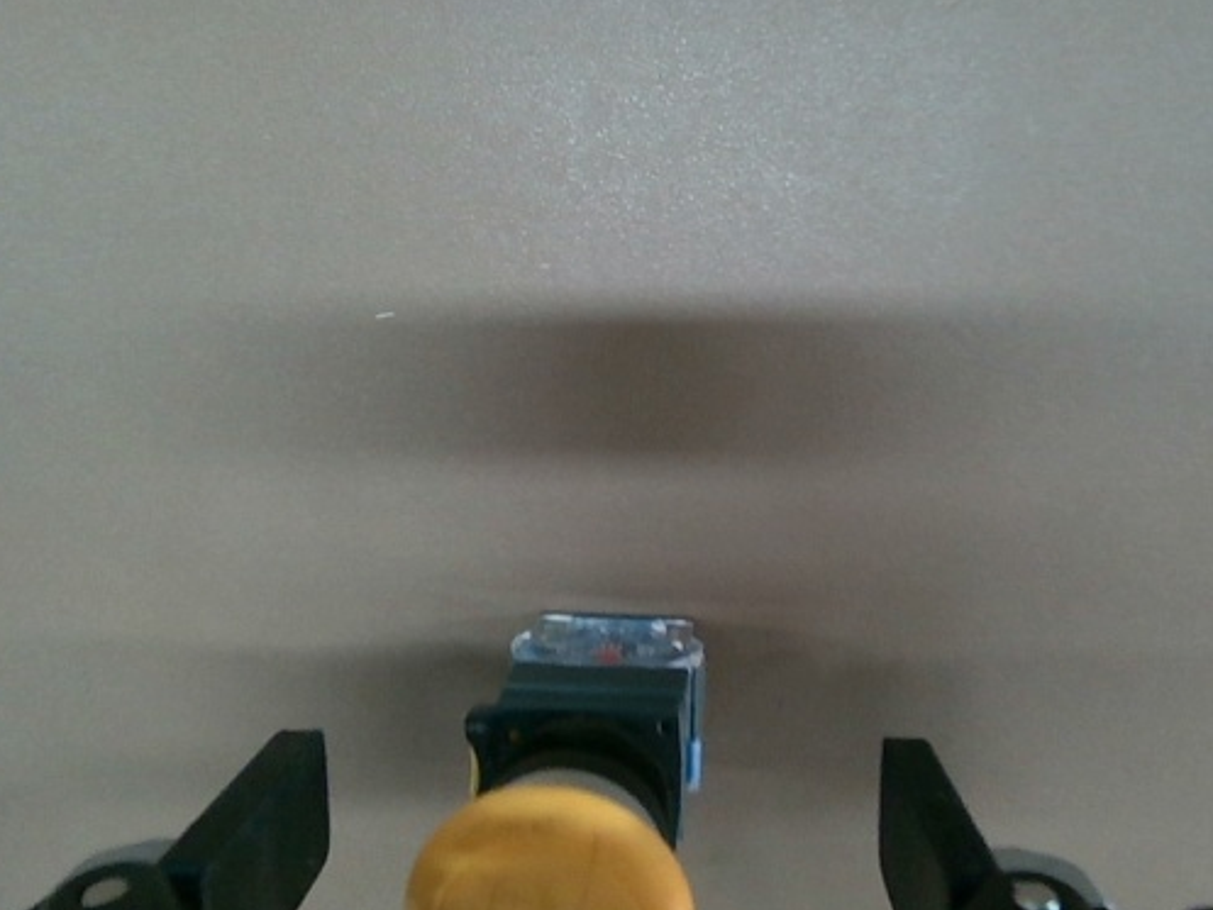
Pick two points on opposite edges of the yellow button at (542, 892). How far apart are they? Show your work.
Physical size ~ 3.7 cm
Edge pixels: (406, 892), (689, 892)
Size in the image = 689 - 406 = 283 px
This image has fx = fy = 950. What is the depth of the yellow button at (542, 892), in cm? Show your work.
Depth = focal length * physical size / size in the image = 950 * 3.7 / 283 = 12.4 cm
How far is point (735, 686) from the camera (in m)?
0.198
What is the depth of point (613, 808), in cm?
12.2
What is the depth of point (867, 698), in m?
0.197
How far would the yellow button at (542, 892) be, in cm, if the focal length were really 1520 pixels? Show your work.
Depth = focal length * physical size / size in the image = 1520 * 3.7 / 283 = 19.9 cm
